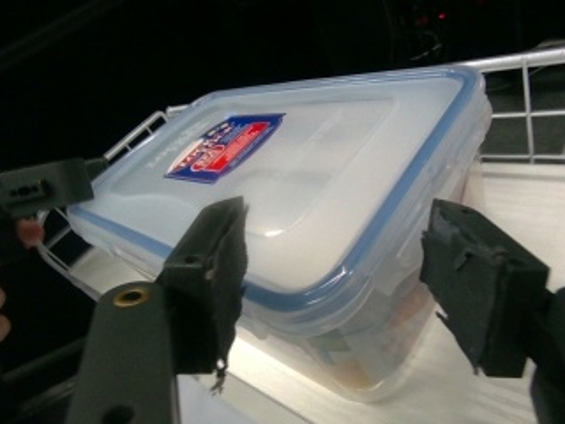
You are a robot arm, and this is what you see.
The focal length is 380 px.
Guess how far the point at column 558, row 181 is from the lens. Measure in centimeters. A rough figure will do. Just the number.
41
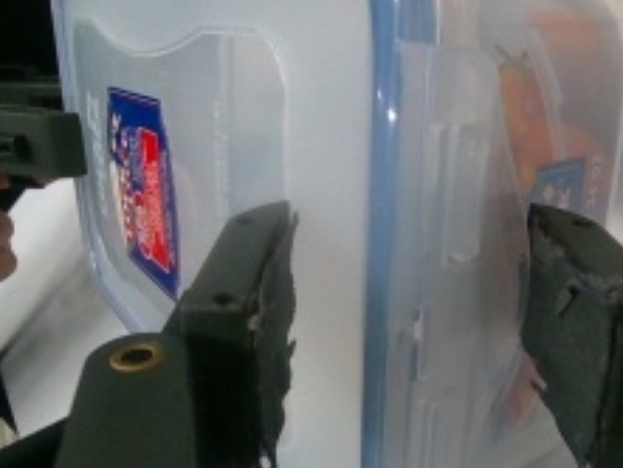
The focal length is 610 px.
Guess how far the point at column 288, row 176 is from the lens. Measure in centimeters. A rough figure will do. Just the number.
11
